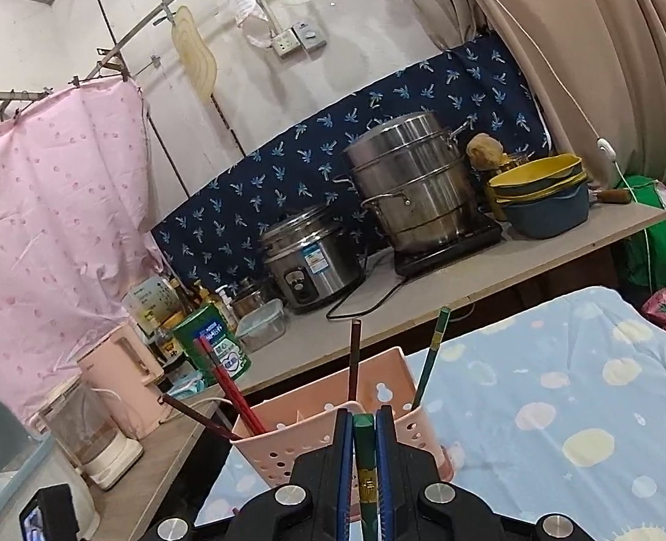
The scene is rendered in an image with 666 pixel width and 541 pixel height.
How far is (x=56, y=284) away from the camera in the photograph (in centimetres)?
88.2

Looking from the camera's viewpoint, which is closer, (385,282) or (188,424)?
(188,424)

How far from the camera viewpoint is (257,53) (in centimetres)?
125.5

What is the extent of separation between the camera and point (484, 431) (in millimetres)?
378

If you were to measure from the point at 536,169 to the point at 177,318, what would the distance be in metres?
1.22

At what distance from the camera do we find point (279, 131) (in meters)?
1.33

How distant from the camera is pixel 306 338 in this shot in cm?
90.8

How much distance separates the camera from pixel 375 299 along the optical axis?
91.8 centimetres

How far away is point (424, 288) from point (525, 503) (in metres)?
0.59

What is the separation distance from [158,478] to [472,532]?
0.66 m

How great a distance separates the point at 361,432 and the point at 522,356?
448 mm

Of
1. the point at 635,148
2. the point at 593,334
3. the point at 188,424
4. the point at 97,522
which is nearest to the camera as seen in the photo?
the point at 593,334

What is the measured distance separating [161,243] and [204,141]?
429 mm

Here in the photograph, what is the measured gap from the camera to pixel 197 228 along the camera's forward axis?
1368mm

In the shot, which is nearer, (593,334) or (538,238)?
(593,334)

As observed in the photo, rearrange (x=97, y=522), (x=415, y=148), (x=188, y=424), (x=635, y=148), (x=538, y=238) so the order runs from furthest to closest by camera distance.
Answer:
(x=635, y=148)
(x=415, y=148)
(x=538, y=238)
(x=188, y=424)
(x=97, y=522)

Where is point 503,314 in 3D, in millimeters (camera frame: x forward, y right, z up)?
(799, 384, -91)

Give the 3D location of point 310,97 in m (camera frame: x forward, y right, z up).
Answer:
(1.283, -0.089, 0.628)

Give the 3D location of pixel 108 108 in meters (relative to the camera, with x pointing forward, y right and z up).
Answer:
(1.190, -0.864, 0.650)

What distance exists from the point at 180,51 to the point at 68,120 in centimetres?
46.1

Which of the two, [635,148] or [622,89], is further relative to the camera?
[635,148]

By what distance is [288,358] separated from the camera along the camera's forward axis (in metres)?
0.84

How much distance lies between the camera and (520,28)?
0.87 metres
